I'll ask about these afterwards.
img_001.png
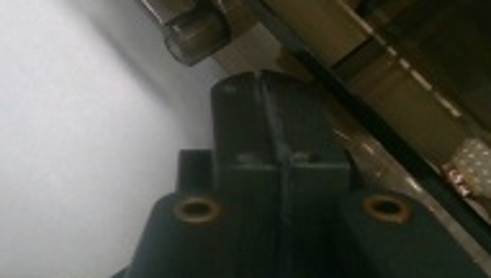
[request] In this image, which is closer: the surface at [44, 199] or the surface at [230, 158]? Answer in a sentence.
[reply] Measured from the camera, the closer of the surface at [44, 199] and the surface at [230, 158] is the surface at [230, 158].
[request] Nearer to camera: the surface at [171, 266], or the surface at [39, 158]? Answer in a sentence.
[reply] Of the surface at [171, 266] and the surface at [39, 158], the lower depth value goes to the surface at [171, 266].
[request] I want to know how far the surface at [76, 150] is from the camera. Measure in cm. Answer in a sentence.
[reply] The surface at [76, 150] sits 11.6cm from the camera.
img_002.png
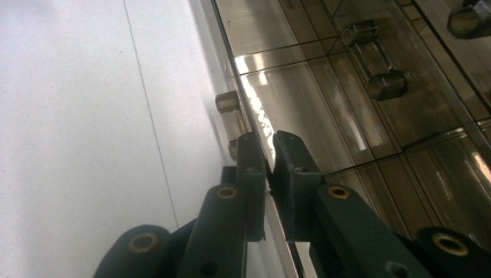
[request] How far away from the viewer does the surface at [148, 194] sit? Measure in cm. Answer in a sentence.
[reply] The camera is separated from the surface at [148, 194] by 12.2cm.
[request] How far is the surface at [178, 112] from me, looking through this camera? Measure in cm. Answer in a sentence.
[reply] Measured from the camera, the surface at [178, 112] is 13.8cm away.
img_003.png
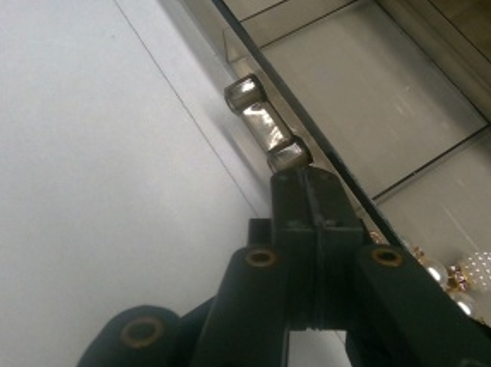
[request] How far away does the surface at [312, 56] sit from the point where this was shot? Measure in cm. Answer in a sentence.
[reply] The surface at [312, 56] has a depth from the camera of 13.7cm.
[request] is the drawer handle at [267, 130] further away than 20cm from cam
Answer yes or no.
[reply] no
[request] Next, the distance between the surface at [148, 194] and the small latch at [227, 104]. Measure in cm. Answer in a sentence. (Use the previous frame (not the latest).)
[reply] distance from the surface at [148, 194] to the small latch at [227, 104] is roughly 5.8cm
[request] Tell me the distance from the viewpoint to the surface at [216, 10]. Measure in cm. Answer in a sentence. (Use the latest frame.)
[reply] From where the picture was taken, the surface at [216, 10] is about 14.5cm away.
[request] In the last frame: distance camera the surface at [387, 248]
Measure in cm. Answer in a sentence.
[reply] The surface at [387, 248] sits 7.1cm from the camera.
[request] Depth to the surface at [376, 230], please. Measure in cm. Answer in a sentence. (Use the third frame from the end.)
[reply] The z-distance from the camera to the surface at [376, 230] is 6.8cm.
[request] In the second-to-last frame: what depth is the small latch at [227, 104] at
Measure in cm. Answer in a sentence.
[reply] The distance between the camera and the small latch at [227, 104] comes out to 12.6cm.
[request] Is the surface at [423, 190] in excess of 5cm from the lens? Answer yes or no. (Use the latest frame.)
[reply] yes
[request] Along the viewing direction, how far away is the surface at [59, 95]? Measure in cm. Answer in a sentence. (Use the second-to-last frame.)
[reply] Relative to the camera, the surface at [59, 95] sits at a depth of 13.5cm.
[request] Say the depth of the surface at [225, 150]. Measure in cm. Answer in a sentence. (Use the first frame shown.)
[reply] The surface at [225, 150] appears at a camera distance of 7.8cm.
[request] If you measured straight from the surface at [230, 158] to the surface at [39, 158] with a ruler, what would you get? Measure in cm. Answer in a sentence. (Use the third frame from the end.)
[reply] The distance from the surface at [230, 158] to the surface at [39, 158] is 5.5cm.
